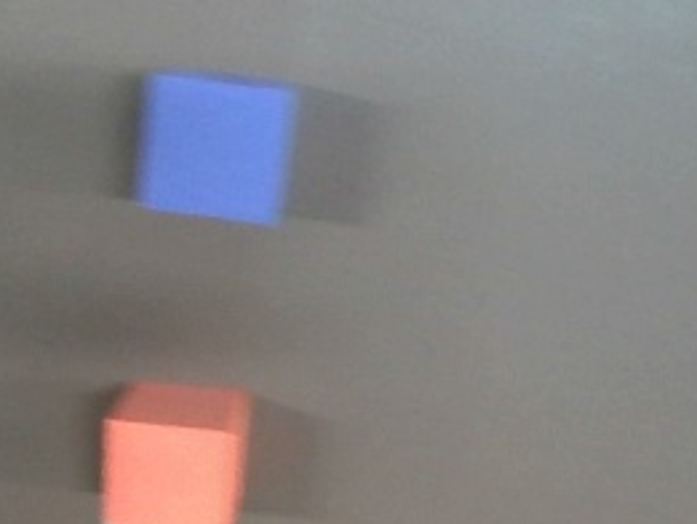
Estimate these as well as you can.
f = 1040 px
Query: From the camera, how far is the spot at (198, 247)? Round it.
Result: That's 54 cm.
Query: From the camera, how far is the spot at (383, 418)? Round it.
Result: That's 56 cm.
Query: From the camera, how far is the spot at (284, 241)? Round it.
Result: That's 54 cm.
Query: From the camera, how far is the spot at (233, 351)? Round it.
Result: That's 55 cm.
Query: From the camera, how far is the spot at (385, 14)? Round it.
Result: That's 51 cm.
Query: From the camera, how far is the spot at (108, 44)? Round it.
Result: That's 52 cm.
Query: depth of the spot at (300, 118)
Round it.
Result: 52 cm.
